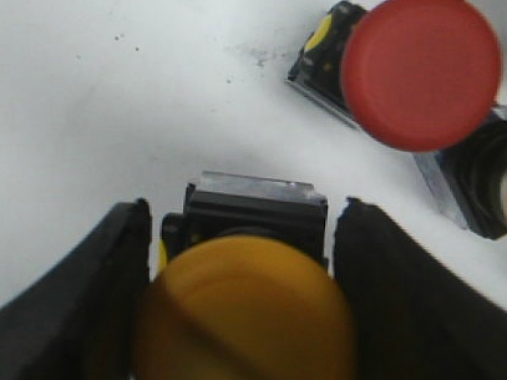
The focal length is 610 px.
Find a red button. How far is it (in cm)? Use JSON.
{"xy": [419, 69], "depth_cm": 14.3}
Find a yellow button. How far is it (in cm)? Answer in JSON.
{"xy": [246, 340], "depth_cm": 9.8}
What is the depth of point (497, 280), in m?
0.23
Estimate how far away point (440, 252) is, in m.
0.23
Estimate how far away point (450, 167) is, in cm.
19.5
